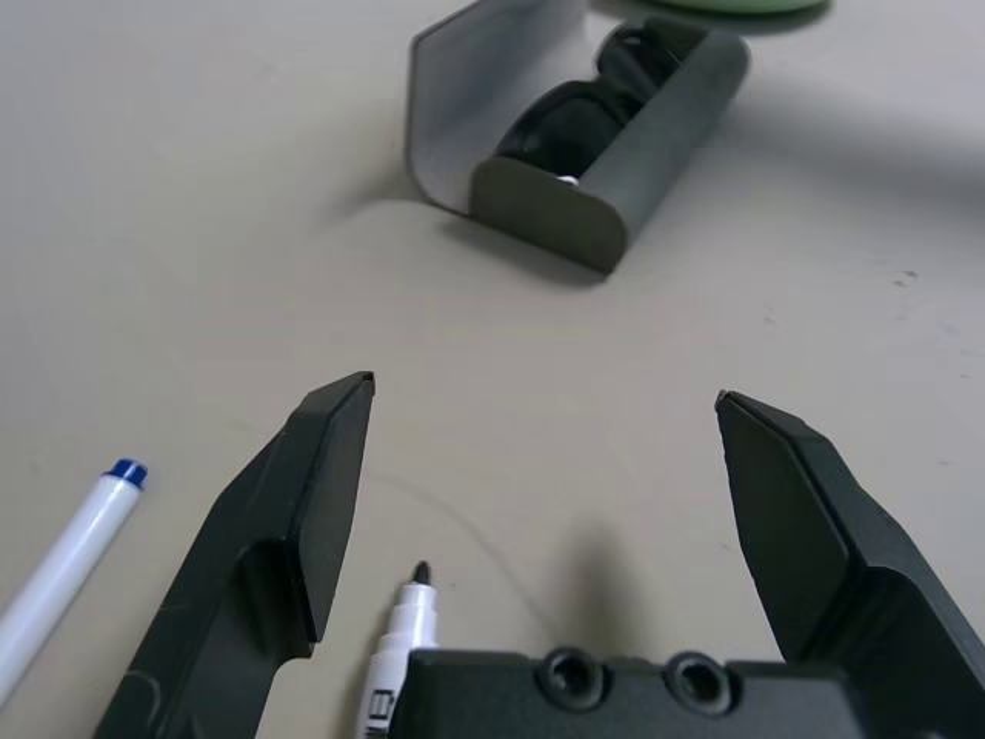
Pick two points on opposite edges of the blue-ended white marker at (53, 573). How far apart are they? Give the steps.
True size: about 1.1 cm
Edge pixels: (38, 563), (78, 590)
Apparent size = sqrt((78 - 38)^2 + (590 - 563)^2) = 48 px
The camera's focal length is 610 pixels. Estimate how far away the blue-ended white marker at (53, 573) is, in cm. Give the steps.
Distance from the camera = focal length * true size / apparent size = 610 * 1.1 / 48 = 14.0 cm
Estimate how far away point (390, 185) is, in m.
0.229
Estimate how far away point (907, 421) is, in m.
0.170
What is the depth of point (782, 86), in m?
0.287
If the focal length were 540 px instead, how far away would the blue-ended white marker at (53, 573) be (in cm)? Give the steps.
Distance from the camera = focal length * true size / apparent size = 540 * 1.1 / 48 = 12.4 cm
